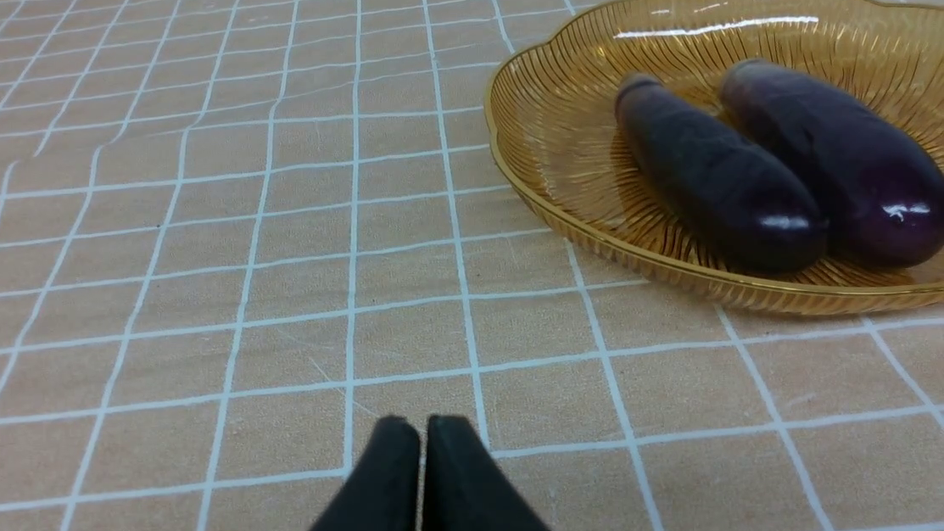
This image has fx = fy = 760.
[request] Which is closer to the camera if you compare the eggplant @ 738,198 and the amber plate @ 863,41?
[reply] The eggplant.
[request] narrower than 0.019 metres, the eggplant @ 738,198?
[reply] No.
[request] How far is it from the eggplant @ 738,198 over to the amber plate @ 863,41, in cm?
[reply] 16 centimetres.
